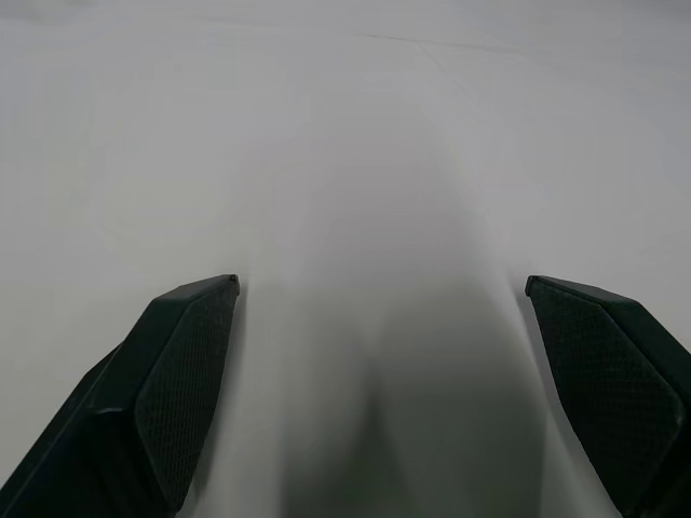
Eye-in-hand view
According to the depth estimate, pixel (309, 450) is 0.08 m from the camera.
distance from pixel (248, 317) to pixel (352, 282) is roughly 0.03 m
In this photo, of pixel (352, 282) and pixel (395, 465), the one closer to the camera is pixel (395, 465).
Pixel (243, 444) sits 0.08 m from the camera.
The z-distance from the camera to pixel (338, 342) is 0.10 m.
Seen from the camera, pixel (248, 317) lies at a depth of 0.10 m.
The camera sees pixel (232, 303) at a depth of 0.09 m.
